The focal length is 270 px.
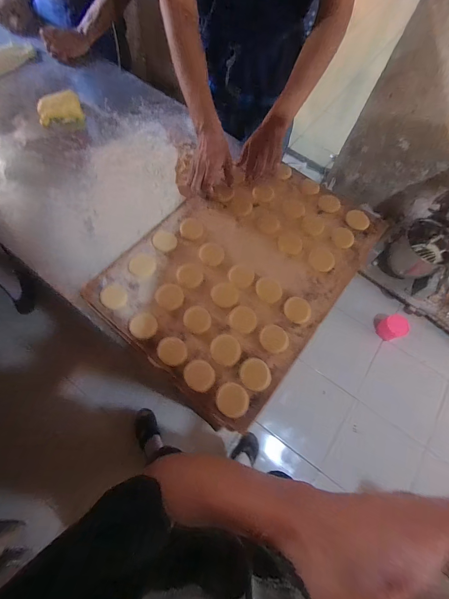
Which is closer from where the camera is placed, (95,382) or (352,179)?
(95,382)

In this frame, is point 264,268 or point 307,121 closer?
point 264,268

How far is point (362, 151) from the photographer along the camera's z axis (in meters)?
1.631

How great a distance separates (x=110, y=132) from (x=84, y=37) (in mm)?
373

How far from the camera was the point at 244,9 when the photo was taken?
657 millimetres

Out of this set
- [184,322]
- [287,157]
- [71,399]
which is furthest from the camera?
[287,157]

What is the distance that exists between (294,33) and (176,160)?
420 mm

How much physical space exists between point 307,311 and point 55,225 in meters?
0.603

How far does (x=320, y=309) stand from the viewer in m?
0.572

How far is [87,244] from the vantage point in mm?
620

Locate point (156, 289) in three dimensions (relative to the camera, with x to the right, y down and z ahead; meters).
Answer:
(-0.141, -0.021, 0.562)

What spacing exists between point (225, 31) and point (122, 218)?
1.834ft

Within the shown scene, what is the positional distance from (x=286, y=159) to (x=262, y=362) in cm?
191.6

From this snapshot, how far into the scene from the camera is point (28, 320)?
4.587ft

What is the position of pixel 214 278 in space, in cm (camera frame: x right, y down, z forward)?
(-2.2, -4.5, 58.2)

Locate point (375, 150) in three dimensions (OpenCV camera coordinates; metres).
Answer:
(0.890, -0.877, 1.590)

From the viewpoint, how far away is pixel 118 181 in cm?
68.8

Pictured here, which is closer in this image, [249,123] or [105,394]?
[249,123]

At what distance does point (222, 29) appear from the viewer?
695 mm

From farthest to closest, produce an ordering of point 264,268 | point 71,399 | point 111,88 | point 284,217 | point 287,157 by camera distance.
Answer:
point 287,157 > point 71,399 > point 111,88 > point 284,217 > point 264,268

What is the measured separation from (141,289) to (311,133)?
6.838ft

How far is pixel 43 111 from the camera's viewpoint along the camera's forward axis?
75.3cm

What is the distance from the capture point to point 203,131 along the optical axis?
0.634 meters
